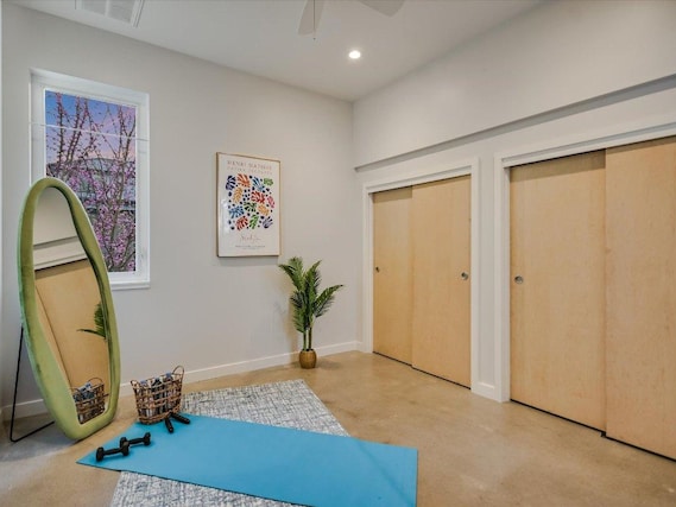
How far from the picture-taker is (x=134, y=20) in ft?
8.74

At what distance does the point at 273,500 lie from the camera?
1736 millimetres

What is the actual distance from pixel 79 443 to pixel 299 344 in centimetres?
207

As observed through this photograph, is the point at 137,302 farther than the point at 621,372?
Yes

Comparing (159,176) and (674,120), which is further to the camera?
(159,176)

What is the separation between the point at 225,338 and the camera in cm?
340

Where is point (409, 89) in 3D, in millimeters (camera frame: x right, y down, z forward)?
(683, -1590, 3591)

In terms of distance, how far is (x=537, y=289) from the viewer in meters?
2.81

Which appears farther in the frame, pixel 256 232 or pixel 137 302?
pixel 256 232

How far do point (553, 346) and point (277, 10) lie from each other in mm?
3112

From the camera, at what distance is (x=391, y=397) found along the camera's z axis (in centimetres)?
300

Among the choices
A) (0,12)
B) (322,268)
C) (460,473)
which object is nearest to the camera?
(460,473)

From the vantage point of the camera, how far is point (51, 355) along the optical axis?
6.94ft

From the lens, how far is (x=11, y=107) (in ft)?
8.12

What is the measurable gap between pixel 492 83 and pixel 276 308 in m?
2.75

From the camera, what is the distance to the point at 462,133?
10.3 feet

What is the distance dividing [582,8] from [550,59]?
31cm

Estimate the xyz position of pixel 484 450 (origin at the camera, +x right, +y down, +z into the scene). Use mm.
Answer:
(865, 1174, 2228)

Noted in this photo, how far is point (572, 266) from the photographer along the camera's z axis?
263 centimetres

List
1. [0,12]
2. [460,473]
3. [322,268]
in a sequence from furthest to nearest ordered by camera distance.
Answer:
1. [322,268]
2. [0,12]
3. [460,473]

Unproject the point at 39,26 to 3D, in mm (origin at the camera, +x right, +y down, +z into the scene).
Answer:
(-2159, -1641, 2556)

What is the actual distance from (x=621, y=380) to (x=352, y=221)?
2.79 metres

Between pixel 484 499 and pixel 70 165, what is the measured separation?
3544mm
